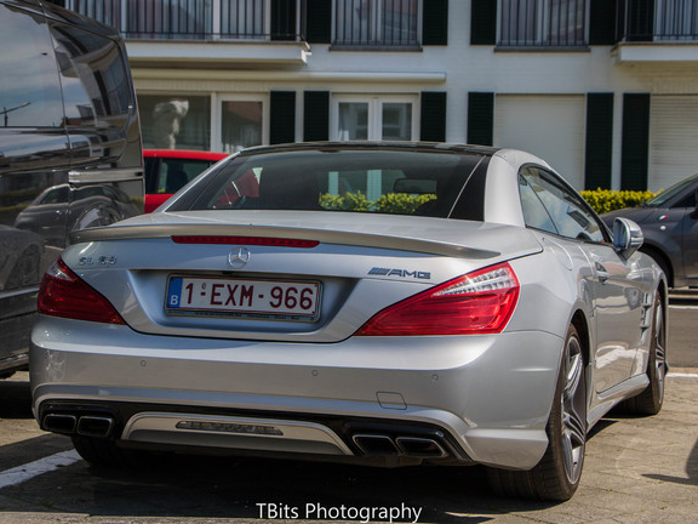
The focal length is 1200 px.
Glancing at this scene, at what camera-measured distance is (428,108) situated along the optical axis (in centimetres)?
2390

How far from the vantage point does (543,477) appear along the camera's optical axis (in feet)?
14.4

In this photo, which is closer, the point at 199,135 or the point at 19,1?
the point at 19,1

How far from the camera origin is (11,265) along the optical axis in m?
5.69

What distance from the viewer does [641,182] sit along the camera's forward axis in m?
23.6

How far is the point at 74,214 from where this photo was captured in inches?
245

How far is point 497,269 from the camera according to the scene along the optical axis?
3994mm

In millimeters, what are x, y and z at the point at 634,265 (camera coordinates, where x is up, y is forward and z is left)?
(-15, 6121, -1459)

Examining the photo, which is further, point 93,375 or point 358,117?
point 358,117

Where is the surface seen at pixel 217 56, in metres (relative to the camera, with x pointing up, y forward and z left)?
(4.02, 23.37, 2.57)

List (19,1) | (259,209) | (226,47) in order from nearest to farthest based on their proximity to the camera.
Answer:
(259,209) → (19,1) → (226,47)

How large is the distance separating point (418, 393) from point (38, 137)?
2996 millimetres

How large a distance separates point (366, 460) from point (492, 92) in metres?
20.4

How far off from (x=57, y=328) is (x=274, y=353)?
85 cm

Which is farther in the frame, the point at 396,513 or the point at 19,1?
the point at 19,1

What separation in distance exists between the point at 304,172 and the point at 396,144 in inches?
20.8

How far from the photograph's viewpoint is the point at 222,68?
24.0 m

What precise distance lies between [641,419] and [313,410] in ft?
11.0

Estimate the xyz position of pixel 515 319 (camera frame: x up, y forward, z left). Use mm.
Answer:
(-192, 3983, -555)

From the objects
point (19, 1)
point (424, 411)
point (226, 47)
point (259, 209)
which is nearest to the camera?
point (424, 411)

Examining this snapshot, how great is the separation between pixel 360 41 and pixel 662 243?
11129mm

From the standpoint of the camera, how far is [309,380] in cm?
384

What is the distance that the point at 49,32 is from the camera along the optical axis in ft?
20.7
